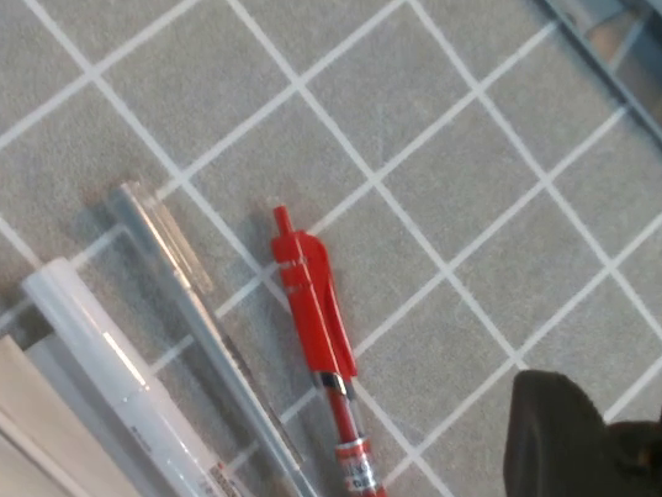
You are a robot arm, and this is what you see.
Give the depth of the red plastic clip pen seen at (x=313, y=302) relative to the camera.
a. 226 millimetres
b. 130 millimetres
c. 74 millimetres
a

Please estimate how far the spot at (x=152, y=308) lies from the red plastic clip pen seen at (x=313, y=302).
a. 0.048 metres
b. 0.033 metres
a

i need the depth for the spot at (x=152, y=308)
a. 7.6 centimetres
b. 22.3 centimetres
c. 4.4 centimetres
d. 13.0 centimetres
b

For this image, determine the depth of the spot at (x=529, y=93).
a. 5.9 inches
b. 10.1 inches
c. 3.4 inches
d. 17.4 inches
b

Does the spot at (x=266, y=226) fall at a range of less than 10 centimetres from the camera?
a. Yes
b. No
b

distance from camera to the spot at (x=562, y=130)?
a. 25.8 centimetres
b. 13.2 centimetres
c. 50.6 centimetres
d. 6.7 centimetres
a

